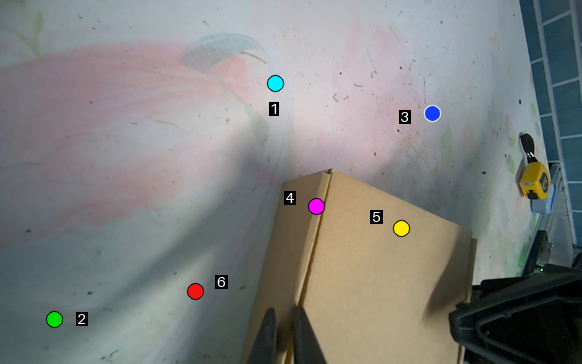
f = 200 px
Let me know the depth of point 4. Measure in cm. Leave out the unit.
10.4
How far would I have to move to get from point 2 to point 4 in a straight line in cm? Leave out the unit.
13.4
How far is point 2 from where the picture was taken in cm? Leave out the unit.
9.5
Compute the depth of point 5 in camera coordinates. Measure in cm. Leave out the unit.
12.5
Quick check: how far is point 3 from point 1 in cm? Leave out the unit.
20.9
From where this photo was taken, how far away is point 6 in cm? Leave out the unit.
12.3
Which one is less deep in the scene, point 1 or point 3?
point 1
